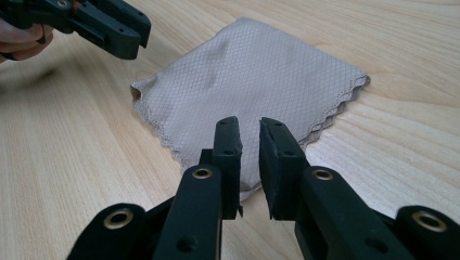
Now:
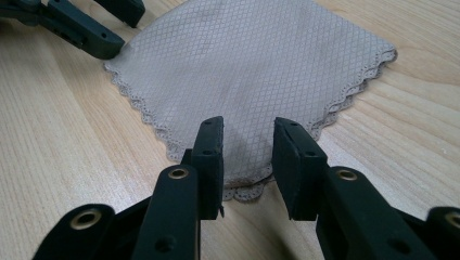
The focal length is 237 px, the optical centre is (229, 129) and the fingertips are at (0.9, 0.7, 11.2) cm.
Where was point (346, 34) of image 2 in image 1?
[325, 65]
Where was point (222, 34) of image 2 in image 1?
[225, 70]
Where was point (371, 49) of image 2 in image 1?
[346, 77]
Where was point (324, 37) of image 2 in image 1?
[308, 69]
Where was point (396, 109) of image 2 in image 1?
[371, 126]
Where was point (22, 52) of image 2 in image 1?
[70, 94]
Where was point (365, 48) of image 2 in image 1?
[341, 76]
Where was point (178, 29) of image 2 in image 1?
[189, 66]
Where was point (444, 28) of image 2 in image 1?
[415, 53]
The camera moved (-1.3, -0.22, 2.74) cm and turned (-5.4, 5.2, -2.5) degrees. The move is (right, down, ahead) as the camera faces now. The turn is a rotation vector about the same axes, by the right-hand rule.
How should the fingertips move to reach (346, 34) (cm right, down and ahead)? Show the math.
In image 1: (325, 65)
Lens distortion: small
Without the rotation = (325, 65) rotated by (5.4, -5.2, 2.5) degrees = (306, 47)
Shift in x = 306 - 346 = -40 px
Pixels from centre = 306 - 229 = 77 px
Depth = (focal length * move right - pixels from centre * move ahead) / shift = (237 * (-1.3) - 77 * 2.74) / (-40) = (-308.1 - 210.98) / (-40) = -519.08 / (-40) = 13.0 cm
Right of the camera = (x - centre x) * depth / focal length = (346 - 229) * 13.0 / 237 = 6.4 cm
Down from the camera = (y - centre y) * depth / focal length = (34 - 129) * 13.0 / 237 = -5.2 cm
Offset = (right, down, depth) - fingertips = (6.4, -5.2, 13.0) - (0.9, 0.7, 11.2) = (5.5, -5.9, 1.8) cm
Between the fingers? no
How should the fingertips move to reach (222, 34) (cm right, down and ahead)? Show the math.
In image 1: (225, 70)
Lens distortion: small
Without the rotation = (225, 70) rotated by (5.4, -5.2, 2.5) degrees = (206, 45)
Shift in x = 206 - 222 = -16 px
Pixels from centre = 206 - 229 = -23 px
Depth = (focal length * move right - pixels from centre * move ahead) / shift = (237 * (-1.3) - (-23) * 2.74) / (-16) = (-308.1 - (-63.02)) / (-16) = -245.08 / (-16) = 15.3 cm
Right of the camera = (x - centre x) * depth / focal length = (222 - 229) * 15.3 / 237 = -0.5 cm
Down from the camera = (y - centre y) * depth / focal length = (34 - 129) * 15.3 / 237 = -6.1 cm
Offset = (right, down, depth) - fingertips = (-0.5, -6.1, 15.3) - (0.9, 0.7, 11.2) = (-1.4, -6.8, 4.1) cm
Between the fingers? no
